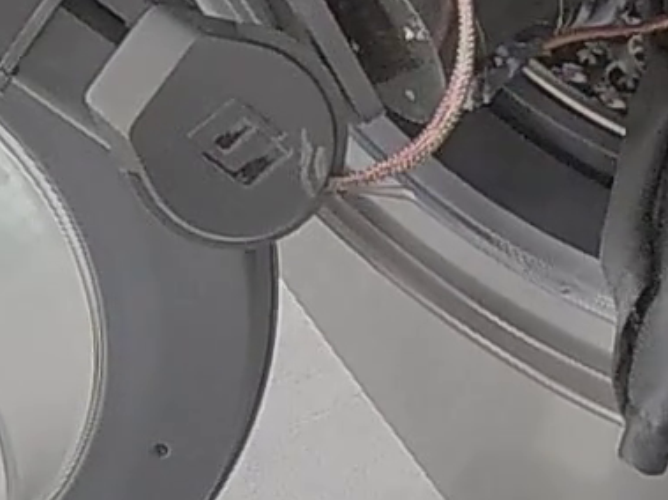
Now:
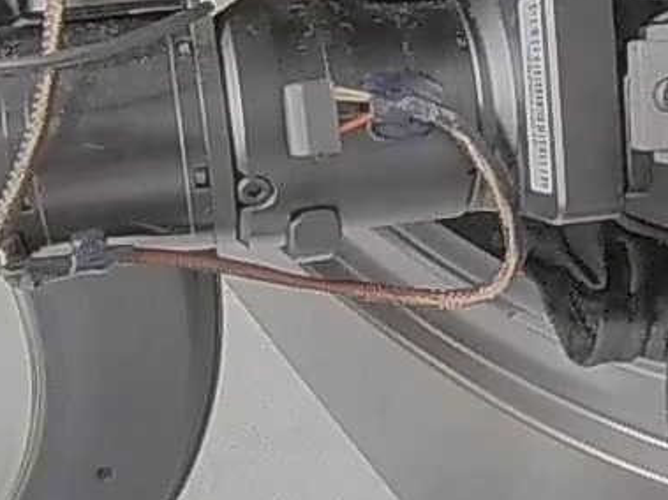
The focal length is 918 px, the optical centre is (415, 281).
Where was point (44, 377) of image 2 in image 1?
[107, 350]
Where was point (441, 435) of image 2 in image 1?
[485, 418]
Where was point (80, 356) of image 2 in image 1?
[143, 329]
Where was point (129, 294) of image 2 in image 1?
[192, 272]
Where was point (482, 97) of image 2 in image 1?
moved
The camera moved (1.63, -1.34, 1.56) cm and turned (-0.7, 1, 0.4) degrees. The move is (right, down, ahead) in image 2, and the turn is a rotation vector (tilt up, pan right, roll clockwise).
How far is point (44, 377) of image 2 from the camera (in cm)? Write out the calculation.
In image 1: (107, 350)
Lens distortion: too large to triangulate
Depth by eye ≈ 38.1 cm
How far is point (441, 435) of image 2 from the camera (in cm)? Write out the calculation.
In image 1: (485, 418)
Lens distortion: small
With the camera's turn undone = (485, 418) rotated by (0.7, -1, -0.4) degrees = (470, 406)
Parallax in x = 470 - 441 = 29 px
Pixels from centre = 470 - 415 = 55 px
Depth = (focal length · move right - pixels from centre · move ahead) / parallax = (918 · 1.63 - 55 · 1.56) / 29 = (1496.34 - 85.8) / 29 = 1410.54 / 29 = 48.6 cm
